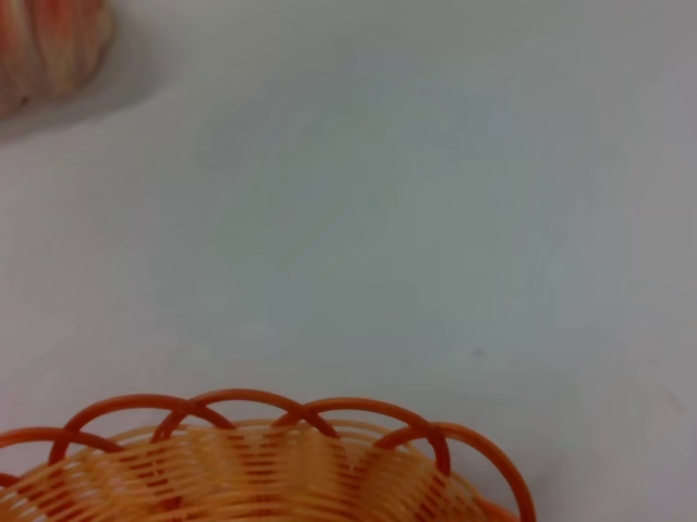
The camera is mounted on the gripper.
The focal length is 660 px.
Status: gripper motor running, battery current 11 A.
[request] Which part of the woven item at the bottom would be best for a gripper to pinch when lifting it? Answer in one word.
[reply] Rim
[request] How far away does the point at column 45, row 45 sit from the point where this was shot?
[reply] The depth is 25.2 cm.
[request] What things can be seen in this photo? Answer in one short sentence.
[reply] An orange woven basket and part of a reddish, pale ridged object are on a whitish surface.
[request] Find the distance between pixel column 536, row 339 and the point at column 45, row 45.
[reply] 21.3 cm or so.
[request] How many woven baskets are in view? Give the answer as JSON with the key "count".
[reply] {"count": 1}
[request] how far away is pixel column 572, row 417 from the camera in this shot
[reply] Maybe 22.1 cm.
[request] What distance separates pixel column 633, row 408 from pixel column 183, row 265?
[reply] Close to 16.4 cm.
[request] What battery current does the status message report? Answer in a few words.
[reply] 11 A
